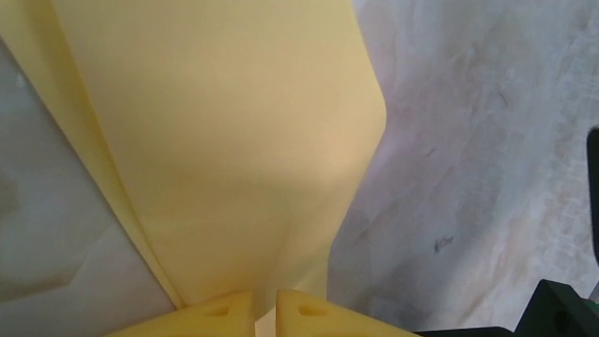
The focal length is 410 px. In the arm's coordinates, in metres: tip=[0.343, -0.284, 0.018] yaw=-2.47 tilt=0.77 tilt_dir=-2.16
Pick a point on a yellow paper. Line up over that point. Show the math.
Yellow paper: at (203, 30)
Spot straight below the gripper: (263, 307)
Offset right in the image ≈ -0.013 m
Offset up in the image ≈ 0.060 m
Image right, in the arm's axes = (cos(yaw), sin(yaw)) = (cos(-2.47), sin(-2.47)) = (-0.783, -0.622)
Image up, in the arm's axes = (-sin(yaw), cos(yaw)) = (0.622, -0.783)
Move = offset right * image right + offset up * image up = -0.013 * (-0.783, -0.622) + 0.060 * (0.622, -0.783) = (0.047, -0.039) m
New position = tip + move = (0.343, -0.284) + (0.047, -0.039) = (0.390, -0.323) m
Distance to move = sqrt(0.047^2 + (-0.039)^2) = 0.061 m
Lined up before the move (within 0.02 m)? 0.061 >= 0.02, so no
